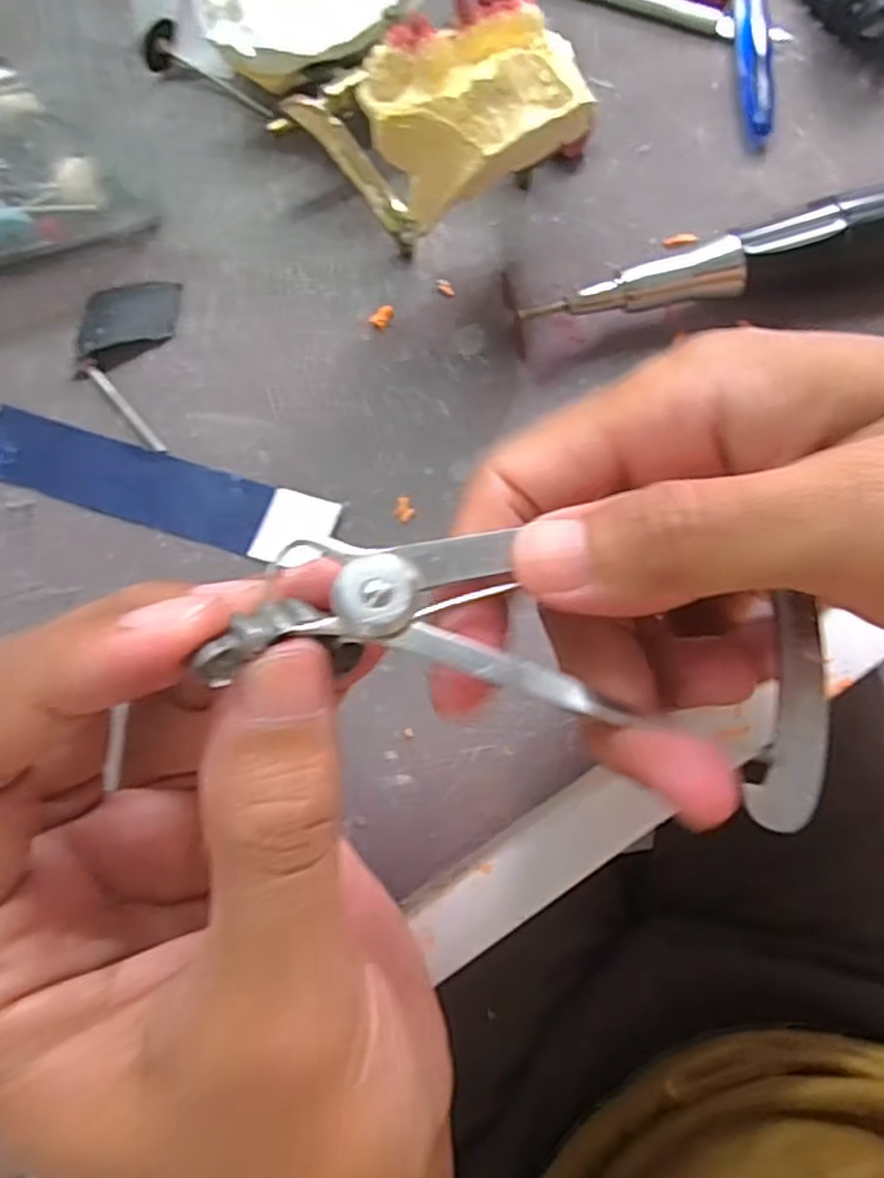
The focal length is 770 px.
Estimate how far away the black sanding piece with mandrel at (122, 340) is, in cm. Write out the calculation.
Opposite edges: (169, 281), (152, 451)
True size ≈ 5.0 cm
Size in pixels = √((169 − 152)² + (451 − 281)²) = 171 px
Depth = focal length × true size ÷ size in pixels = 770 × 5.0 ÷ 171 = 22.5 cm
